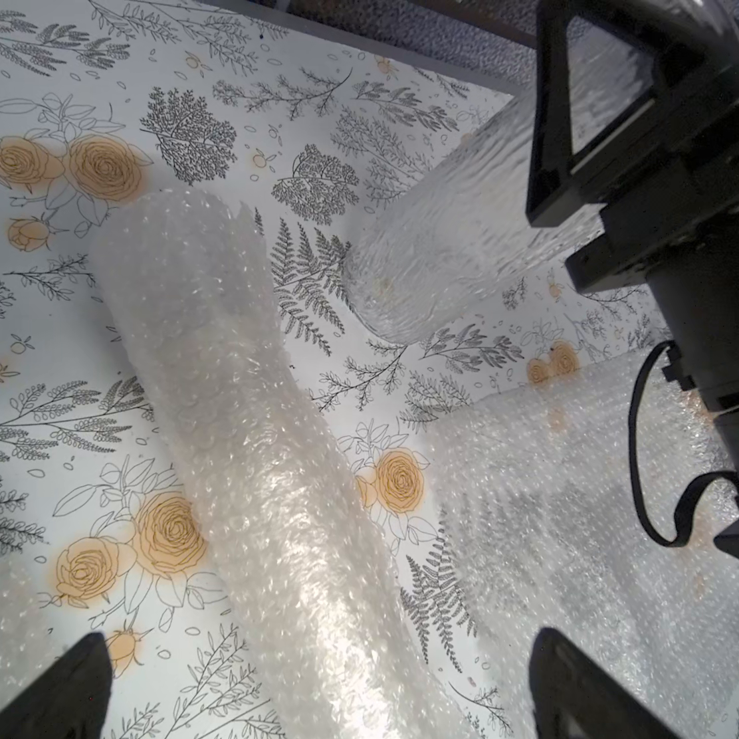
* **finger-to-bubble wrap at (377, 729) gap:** 12.9 centimetres
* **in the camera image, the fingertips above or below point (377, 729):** above
